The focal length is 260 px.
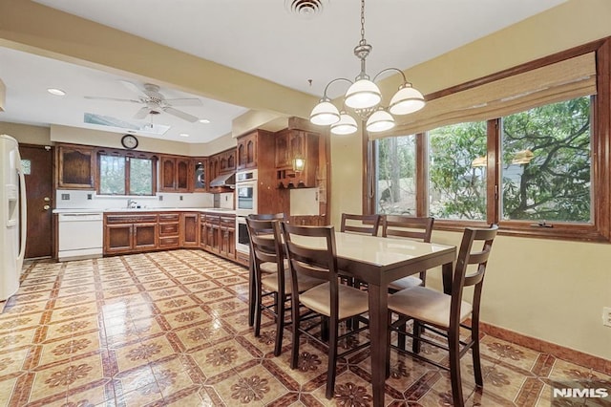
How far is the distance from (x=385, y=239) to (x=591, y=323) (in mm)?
1429

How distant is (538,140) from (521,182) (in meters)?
0.34

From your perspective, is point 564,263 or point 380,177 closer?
point 564,263

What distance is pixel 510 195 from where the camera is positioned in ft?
7.30

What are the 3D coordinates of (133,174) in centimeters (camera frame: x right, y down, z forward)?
(-369, -62, 565)

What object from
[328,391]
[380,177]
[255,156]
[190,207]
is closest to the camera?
[328,391]

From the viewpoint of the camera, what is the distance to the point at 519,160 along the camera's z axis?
2174 mm

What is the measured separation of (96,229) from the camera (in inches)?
188

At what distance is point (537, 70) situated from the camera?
77.0 inches

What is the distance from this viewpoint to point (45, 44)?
1.88 metres

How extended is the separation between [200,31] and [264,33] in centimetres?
52

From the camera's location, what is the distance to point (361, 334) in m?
2.16

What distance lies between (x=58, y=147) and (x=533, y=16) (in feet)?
22.3

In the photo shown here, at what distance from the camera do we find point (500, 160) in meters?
2.26

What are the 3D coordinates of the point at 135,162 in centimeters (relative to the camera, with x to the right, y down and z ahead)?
(-366, -87, 567)

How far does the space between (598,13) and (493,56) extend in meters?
0.59

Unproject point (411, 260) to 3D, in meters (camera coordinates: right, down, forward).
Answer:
(0.59, 0.31, 1.45)

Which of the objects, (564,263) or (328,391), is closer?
(328,391)

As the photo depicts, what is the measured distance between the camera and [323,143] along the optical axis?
3.68 metres

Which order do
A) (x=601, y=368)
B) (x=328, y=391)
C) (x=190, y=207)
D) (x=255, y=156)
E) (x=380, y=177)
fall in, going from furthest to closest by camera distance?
(x=190, y=207), (x=255, y=156), (x=380, y=177), (x=601, y=368), (x=328, y=391)

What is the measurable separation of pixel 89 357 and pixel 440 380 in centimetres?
234

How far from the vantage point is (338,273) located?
59.4 inches

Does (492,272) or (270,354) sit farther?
(492,272)
